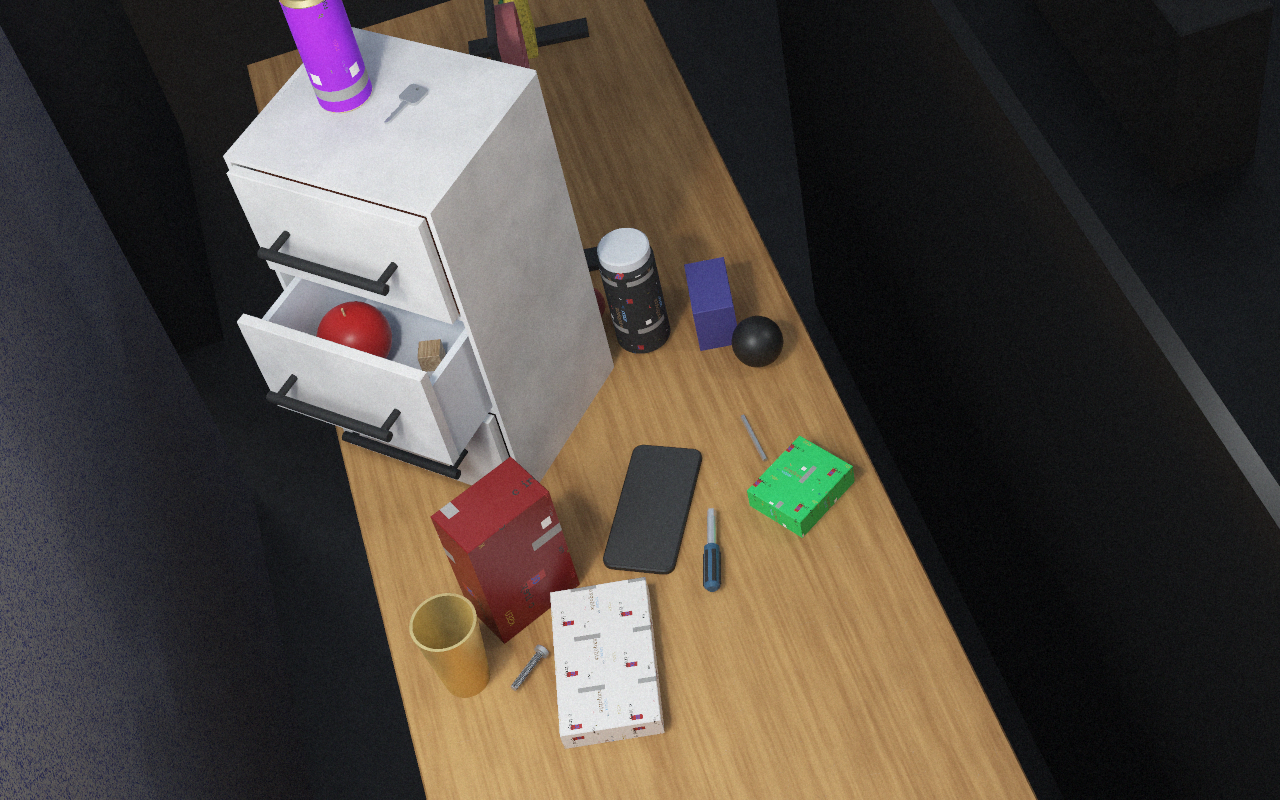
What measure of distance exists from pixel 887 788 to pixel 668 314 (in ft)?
2.110

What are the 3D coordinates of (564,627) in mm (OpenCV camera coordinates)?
(-75, 225, 1848)

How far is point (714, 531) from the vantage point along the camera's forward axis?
1.909 m

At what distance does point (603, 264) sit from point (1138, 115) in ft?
5.388

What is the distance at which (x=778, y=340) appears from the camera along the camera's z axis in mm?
2021

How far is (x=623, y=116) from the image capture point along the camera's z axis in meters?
2.347

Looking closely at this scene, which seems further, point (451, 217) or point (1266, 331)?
point (1266, 331)

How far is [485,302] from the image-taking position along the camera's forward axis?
178.9 cm

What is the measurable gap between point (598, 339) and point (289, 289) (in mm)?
347

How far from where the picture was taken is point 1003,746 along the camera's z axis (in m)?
1.720

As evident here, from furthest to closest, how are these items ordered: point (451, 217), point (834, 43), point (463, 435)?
point (834, 43), point (463, 435), point (451, 217)

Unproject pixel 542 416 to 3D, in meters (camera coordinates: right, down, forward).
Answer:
(-0.103, 0.017, 1.963)

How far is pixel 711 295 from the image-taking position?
2045 millimetres

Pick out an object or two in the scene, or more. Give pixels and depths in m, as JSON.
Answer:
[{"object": "block", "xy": [430, 354], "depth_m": 1.905}, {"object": "box", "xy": [801, 486], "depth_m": 1.907}]

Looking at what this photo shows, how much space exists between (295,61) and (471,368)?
0.873 metres

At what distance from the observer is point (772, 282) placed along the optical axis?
2.129m

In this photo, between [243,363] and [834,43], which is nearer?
[834,43]

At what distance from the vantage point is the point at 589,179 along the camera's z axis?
2285 millimetres
